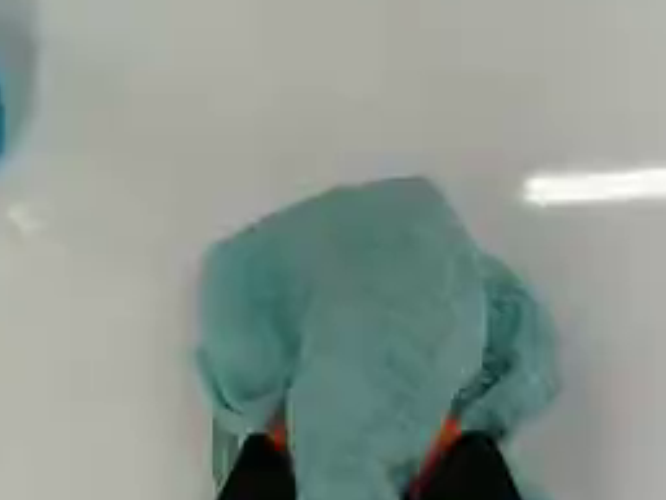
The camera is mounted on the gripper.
How far does the camera sit from the towel at column 379, row 301? Give it in mm. -> 132 mm
What is the direct line distance between the spot at column 174, row 457 and the towel at column 379, row 301? Give it in mm. -> 155 mm
Tell me the distance from the viewpoint to the spot at column 291, row 338. Give it in mm. -> 148 mm
the depth at the spot at column 123, row 477? Give it in mm. -> 246 mm
Tell me how far into the scene the spot at column 656, row 426 sits, measured from the camera. Give it in mm. -> 242 mm
Determine whether the spot at column 19, row 154 is positioned at a distance of less than 440 mm from the camera. -> yes
Tell me how far it is between the spot at column 123, row 477 and the spot at column 291, row 338. Give it in mm. -> 143 mm
please estimate depth for the spot at column 172, row 247
Give it in mm. -> 274 mm
